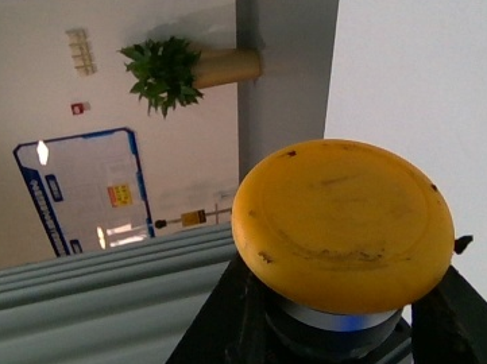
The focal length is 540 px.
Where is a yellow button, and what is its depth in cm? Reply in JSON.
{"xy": [340, 225], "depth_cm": 8.0}
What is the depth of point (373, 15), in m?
0.42
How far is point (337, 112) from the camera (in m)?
0.54
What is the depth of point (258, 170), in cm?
8.8
